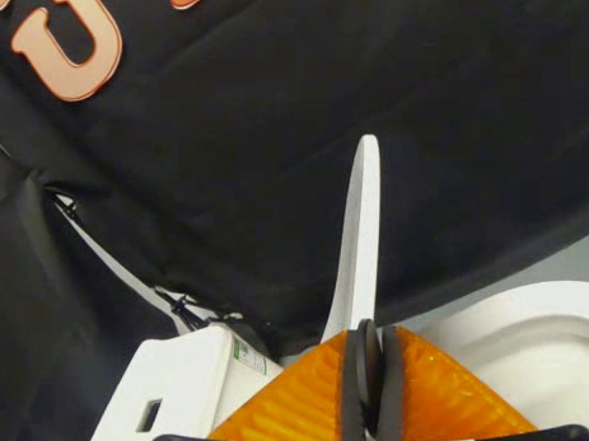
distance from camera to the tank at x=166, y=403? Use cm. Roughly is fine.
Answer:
51 centimetres
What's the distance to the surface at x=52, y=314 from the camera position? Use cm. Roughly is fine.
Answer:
100 centimetres
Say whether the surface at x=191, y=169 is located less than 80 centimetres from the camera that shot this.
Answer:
nope
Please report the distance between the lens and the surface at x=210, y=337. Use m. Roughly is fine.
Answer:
0.61 metres
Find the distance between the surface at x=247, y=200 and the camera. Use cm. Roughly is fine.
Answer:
116 centimetres
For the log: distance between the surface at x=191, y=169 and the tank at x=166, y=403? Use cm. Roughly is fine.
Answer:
77 centimetres
